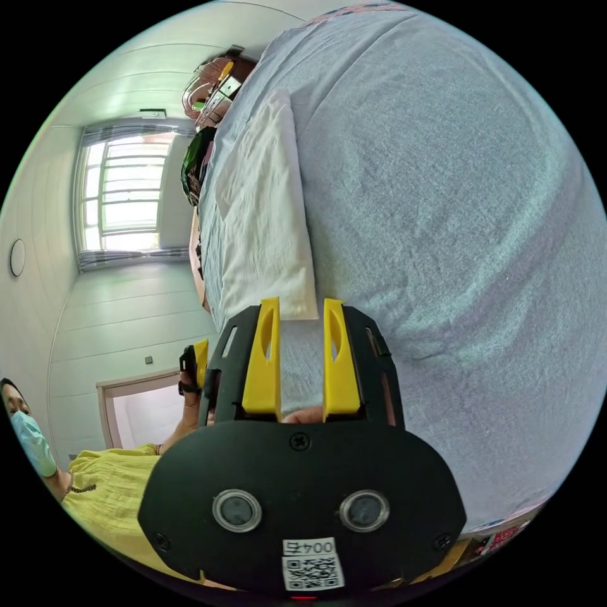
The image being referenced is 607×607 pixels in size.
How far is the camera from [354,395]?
0.07 metres

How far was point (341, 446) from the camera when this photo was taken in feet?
0.14

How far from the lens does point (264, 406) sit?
60mm

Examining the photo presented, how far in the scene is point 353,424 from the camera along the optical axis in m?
0.05

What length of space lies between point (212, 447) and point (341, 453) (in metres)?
0.04

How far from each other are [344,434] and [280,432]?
0.02m

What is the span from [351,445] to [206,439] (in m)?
0.05

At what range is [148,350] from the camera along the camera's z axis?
186.5cm

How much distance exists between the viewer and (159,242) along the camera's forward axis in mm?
2837

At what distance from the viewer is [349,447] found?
43 mm

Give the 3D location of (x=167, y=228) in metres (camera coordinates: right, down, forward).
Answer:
(-2.845, -1.656, 2.772)

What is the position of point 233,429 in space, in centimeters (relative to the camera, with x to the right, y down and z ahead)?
(-2.3, 3.9, 4.7)

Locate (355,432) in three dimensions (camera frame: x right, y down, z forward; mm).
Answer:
(16, 39, 47)

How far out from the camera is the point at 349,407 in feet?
0.20

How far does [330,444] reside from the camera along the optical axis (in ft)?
0.14

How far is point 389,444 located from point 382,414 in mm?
15

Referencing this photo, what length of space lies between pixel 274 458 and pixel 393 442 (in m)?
0.04
